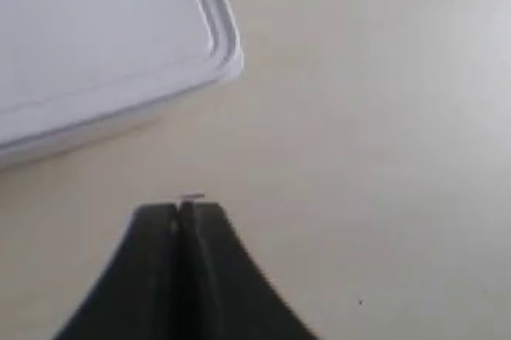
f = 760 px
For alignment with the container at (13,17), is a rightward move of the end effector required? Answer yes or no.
no
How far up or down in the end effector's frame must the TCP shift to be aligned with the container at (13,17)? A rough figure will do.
You'd move 3 centimetres down.
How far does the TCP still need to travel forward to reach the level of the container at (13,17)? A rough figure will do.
About 23 centimetres along the axis.
